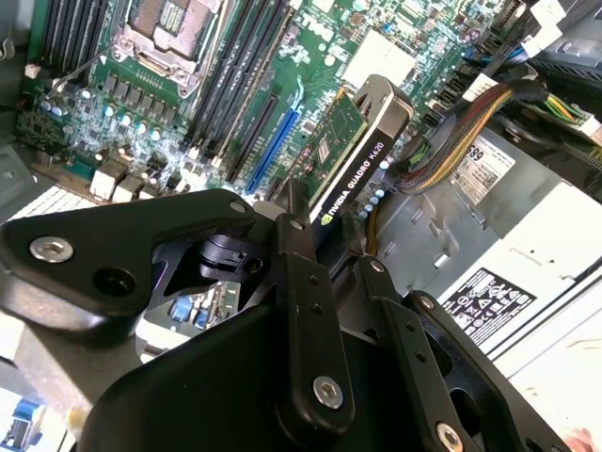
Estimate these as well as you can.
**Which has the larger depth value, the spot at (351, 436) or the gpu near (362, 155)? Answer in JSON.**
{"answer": "gpu near (362, 155)"}

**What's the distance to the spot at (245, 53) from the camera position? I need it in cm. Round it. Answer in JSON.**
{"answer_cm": 29}

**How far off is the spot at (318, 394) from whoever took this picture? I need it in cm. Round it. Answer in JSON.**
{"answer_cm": 6}

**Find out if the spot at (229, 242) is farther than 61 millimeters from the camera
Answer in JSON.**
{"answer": true}

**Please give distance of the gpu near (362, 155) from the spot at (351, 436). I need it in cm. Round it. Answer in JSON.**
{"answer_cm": 9}

